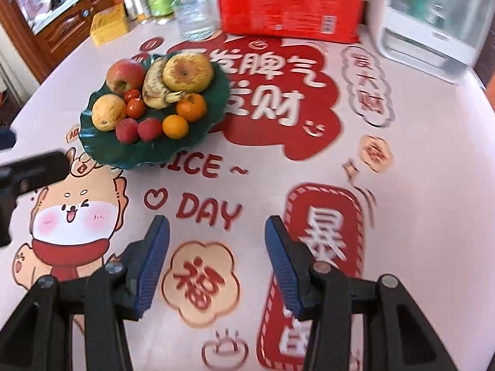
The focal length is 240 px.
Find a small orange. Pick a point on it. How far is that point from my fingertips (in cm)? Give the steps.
Where the fingertips would meet: at (218, 224), depth ≈ 12.9 cm
Small orange: at (175, 126), depth ≈ 29.5 cm
Forward = object depth − fingertip depth = 29.5 − 12.9 = 16.6 cm
Right of the fingertips ≈ -5.3 cm
Down from the fingertips ≈ -7.6 cm
Total distance = √(forward² + right² + down²) = √(16.6² + (-5.3)² + (-7.6)²) = 19.0 cm
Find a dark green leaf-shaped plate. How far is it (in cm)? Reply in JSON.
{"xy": [101, 146], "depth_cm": 31.4}
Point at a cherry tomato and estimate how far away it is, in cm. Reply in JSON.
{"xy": [136, 108], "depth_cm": 32.9}
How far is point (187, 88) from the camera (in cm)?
32.7
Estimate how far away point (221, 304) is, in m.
0.204
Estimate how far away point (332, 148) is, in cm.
28.0
